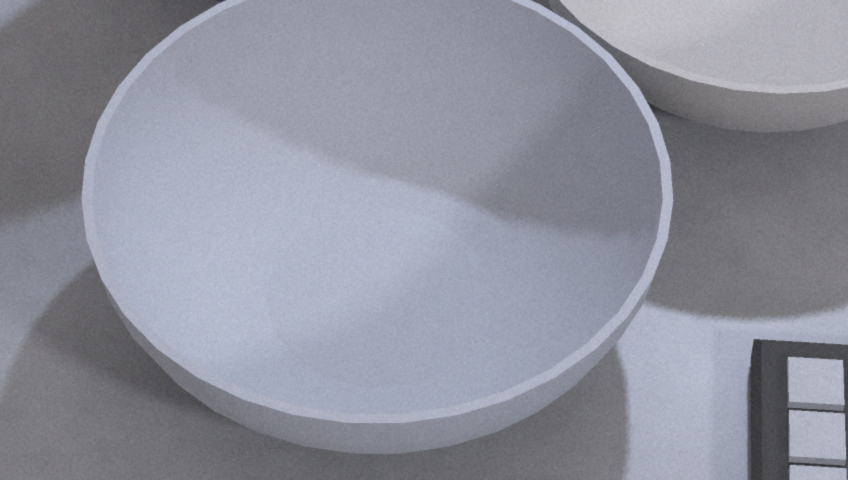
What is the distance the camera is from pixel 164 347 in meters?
0.742

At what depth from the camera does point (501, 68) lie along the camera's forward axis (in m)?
0.840

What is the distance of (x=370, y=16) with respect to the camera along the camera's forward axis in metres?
0.841

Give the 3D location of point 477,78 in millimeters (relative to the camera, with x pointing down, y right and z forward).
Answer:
(-50, 17, 844)

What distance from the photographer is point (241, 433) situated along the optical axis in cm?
79.6

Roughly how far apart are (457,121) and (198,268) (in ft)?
0.313

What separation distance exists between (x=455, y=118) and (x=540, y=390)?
13.6cm

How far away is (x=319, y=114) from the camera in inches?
33.41

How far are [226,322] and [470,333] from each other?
73 millimetres

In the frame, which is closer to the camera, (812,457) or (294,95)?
(812,457)

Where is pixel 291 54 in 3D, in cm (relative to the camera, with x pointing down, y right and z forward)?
(-5.8, -4.1, 84.2)

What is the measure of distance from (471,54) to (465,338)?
92 millimetres

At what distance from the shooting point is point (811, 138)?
869 mm

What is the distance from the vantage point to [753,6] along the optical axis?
35.39 inches

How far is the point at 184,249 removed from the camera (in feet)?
2.688

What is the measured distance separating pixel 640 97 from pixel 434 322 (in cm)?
9.2

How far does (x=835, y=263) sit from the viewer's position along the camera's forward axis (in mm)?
837

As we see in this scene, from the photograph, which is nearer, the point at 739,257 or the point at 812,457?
the point at 812,457

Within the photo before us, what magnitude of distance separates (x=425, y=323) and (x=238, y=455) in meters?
0.071

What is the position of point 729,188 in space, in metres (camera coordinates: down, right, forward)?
(-0.016, 0.096, 0.855)
